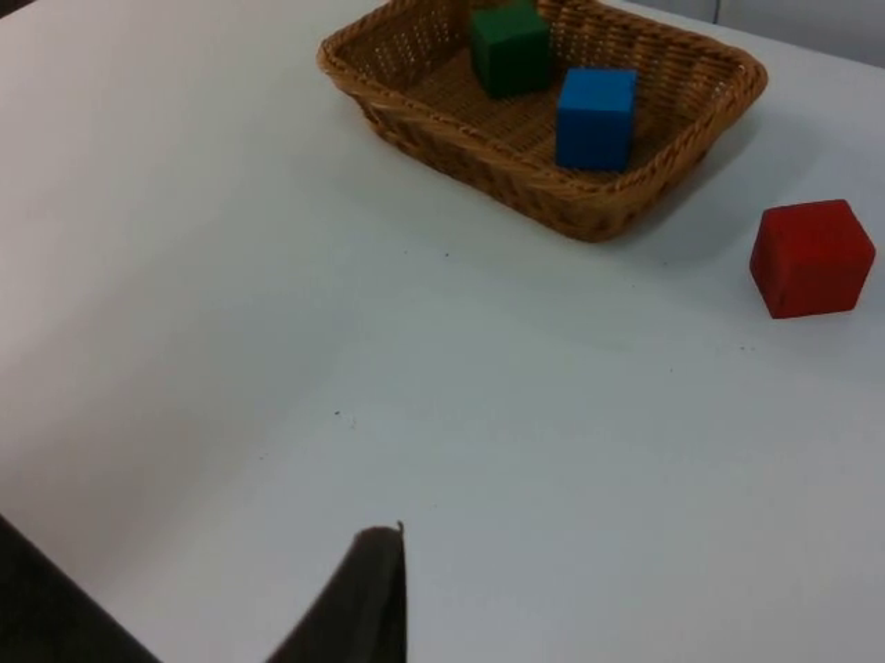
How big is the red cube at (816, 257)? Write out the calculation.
Real span ≈ 7.1 cm
Opposite edges: (752, 265), (874, 251)
Span in the image = √((874 - 752)² + (265 - 251)²) = 123 px
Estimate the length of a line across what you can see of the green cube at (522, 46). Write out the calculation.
Real span ≈ 6.5 cm
Opposite edges: (471, 56), (550, 41)
Span in the image = √((550 - 471)² + (56 - 41)²) = 80 px
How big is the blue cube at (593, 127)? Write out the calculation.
Real span ≈ 6.8 cm
Opposite edges: (591, 168), (598, 69)
Span in the image = √((598 - 591)² + (168 - 69)²) = 99 px
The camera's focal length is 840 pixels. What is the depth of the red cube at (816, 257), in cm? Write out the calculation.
Distance = focal length · real span / span in the image = 840 · 7.1 / 123 = 48.5 cm
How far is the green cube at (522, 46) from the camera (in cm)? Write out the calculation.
Distance = focal length · real span / span in the image = 840 · 6.5 / 80 = 68.2 cm
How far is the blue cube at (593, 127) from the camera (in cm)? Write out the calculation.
Distance = focal length · real span / span in the image = 840 · 6.8 / 99 = 57.7 cm
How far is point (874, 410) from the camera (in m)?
0.47
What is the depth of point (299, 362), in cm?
52.6
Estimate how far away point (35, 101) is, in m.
0.75
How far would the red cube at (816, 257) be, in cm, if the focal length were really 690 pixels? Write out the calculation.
Distance = focal length · real span / span in the image = 690 · 7.1 / 123 = 39.8 cm
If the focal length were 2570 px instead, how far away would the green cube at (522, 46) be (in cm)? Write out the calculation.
Distance = focal length · real span / span in the image = 2570 · 6.5 / 80 = 208.8 cm
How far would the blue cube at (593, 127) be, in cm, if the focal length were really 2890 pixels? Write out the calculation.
Distance = focal length · real span / span in the image = 2890 · 6.8 / 99 = 198.5 cm
